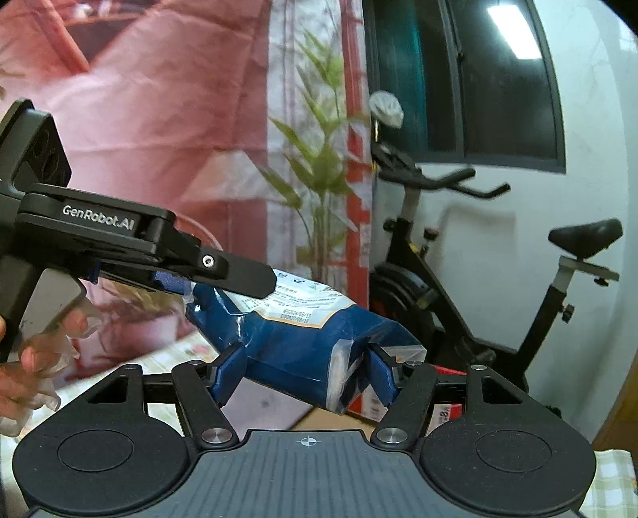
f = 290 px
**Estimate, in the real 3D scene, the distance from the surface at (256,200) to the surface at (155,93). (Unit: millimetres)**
377 mm.

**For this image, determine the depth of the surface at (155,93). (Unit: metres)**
0.508 m.

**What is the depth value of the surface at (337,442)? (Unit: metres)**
0.056 m.

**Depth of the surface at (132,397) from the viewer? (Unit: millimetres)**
65 mm.

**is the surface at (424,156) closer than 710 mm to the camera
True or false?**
False.

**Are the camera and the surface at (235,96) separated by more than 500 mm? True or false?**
True.

